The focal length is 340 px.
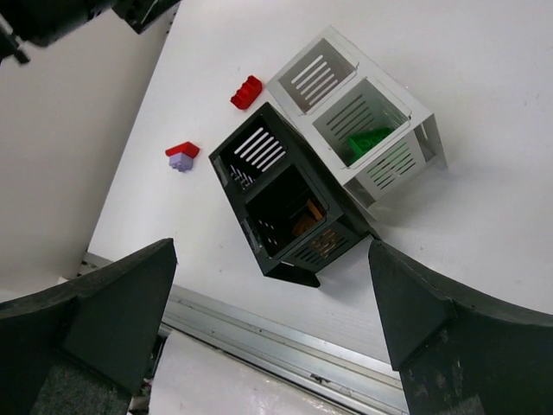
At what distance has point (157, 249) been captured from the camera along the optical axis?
13.1 centimetres

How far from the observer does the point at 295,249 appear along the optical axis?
13.23 inches

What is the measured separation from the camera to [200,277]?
1.843 ft

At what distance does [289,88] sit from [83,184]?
609 mm

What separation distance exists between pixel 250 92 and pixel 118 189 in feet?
1.288

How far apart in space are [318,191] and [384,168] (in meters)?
0.080

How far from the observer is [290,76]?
0.424 meters

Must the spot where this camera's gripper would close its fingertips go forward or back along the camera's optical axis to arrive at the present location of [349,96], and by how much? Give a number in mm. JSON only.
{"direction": "forward", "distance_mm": 215}

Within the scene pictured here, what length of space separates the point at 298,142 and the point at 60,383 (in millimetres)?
340

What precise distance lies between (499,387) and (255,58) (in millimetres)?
685

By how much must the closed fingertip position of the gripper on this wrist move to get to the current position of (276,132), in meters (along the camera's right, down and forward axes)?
(-0.003, -0.103, 0.244)

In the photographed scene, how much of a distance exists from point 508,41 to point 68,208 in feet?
2.881

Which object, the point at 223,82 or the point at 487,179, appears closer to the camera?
the point at 487,179

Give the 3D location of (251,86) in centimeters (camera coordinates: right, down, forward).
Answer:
(-5.8, -21.2, 60.9)

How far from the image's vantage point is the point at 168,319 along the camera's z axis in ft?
1.892

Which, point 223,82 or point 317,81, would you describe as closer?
point 317,81

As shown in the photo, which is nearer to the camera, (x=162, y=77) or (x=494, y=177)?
(x=494, y=177)

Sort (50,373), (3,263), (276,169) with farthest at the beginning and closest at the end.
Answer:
(3,263) → (276,169) → (50,373)

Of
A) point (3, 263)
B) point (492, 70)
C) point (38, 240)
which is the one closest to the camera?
point (492, 70)

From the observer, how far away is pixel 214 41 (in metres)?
0.750

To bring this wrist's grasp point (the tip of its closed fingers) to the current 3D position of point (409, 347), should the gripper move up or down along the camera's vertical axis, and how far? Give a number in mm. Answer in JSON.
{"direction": "down", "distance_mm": 23}

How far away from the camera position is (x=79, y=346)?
8.3 centimetres

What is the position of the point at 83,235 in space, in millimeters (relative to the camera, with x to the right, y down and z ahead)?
(-480, 73, 804)

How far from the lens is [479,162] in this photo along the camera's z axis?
39.4 cm

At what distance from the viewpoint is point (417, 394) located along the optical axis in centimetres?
9.3

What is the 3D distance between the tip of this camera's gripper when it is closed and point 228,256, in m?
0.410

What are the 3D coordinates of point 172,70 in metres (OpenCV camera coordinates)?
(-0.267, -0.321, 0.804)
